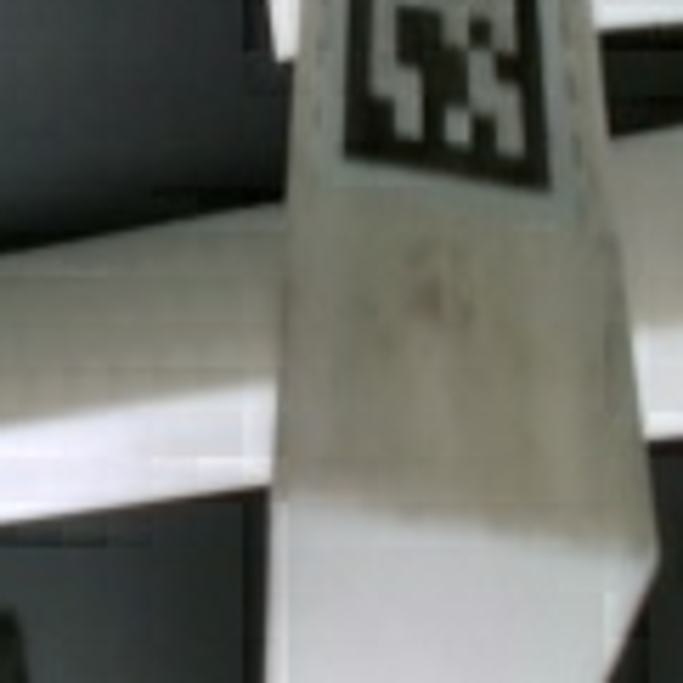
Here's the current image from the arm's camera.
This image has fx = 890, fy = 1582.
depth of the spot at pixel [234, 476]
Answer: 20.0 cm, roughly.
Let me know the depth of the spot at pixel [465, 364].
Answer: It's about 7.7 cm away.
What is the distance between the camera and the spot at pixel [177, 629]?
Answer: It's roughly 29.9 cm from the lens.
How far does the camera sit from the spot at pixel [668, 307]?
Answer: Approximately 17.3 cm.
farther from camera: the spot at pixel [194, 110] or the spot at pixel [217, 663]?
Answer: The spot at pixel [217, 663], by depth.
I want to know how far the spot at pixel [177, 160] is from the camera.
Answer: Around 20.1 cm.
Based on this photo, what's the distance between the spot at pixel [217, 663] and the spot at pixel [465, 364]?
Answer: About 24.6 cm apart.
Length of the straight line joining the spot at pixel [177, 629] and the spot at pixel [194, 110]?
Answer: Roughly 13.5 cm in a straight line.
